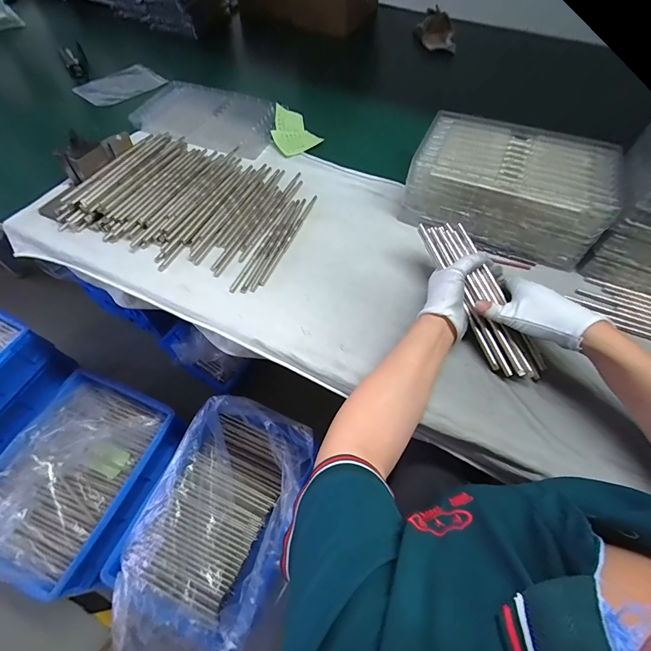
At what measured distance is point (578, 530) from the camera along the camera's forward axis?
0.219 m

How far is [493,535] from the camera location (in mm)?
231

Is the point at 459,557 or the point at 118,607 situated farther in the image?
the point at 118,607

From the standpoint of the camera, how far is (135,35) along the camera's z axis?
1102 millimetres

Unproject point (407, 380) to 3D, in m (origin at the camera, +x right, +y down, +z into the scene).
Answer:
(0.090, 0.060, 0.385)

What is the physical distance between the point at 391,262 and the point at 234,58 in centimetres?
104.6

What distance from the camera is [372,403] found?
1.177 ft

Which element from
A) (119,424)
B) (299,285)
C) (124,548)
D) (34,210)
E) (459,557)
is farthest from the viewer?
(119,424)

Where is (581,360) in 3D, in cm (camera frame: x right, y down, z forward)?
(31.6, 4.4, 43.8)

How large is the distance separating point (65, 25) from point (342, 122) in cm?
91.8

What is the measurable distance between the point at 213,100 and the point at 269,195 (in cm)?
32.7

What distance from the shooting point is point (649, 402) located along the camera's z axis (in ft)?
1.131

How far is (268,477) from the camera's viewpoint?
819mm

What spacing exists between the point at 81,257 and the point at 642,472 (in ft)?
2.522

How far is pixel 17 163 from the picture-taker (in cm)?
119.7

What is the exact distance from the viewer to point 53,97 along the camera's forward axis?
133.7 centimetres

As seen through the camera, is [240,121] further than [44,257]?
Yes

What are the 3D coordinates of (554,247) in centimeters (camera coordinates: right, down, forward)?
(33.1, -11.3, 51.1)

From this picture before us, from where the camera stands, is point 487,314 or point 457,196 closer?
point 487,314

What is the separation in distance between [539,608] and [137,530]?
773 mm

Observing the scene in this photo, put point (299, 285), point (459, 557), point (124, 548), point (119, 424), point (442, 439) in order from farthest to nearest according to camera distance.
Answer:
point (119, 424) → point (124, 548) → point (299, 285) → point (442, 439) → point (459, 557)

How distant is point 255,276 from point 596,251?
0.485m

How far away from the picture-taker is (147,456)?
813 mm
